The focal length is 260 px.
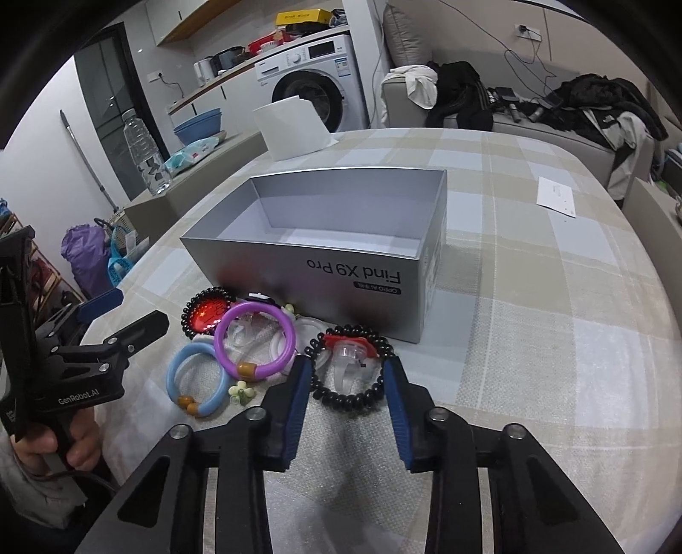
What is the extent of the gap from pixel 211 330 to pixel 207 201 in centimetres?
33.4

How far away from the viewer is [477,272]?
17.4 cm

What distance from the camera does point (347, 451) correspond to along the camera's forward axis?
0.115m

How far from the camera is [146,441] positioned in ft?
0.419

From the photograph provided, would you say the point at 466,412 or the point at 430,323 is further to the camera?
the point at 430,323

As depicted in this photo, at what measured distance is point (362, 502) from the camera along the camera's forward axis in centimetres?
9.5

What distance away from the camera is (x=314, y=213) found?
231mm

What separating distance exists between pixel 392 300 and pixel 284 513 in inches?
4.85

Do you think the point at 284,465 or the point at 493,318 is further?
the point at 493,318

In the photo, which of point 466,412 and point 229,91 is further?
point 229,91

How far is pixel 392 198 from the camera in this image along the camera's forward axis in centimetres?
18.8

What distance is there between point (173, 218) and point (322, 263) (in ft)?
1.608

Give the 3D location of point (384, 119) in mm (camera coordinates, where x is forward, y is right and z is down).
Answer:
(1030, 168, -833)

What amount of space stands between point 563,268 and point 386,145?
1.164ft

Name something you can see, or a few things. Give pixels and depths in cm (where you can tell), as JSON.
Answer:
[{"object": "open silver box", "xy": [299, 252], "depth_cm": 12.7}, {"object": "light blue bangle", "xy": [173, 375]}, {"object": "white card", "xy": [556, 198], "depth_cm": 21.8}, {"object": "purple bangle", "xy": [221, 345]}, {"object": "red badge", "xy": [209, 318], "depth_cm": 18.9}, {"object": "black bead bracelet", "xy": [341, 399]}]

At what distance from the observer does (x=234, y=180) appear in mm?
439

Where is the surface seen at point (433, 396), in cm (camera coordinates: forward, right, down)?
(12.5, 4.4, 5.3)

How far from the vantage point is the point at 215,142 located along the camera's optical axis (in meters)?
0.556
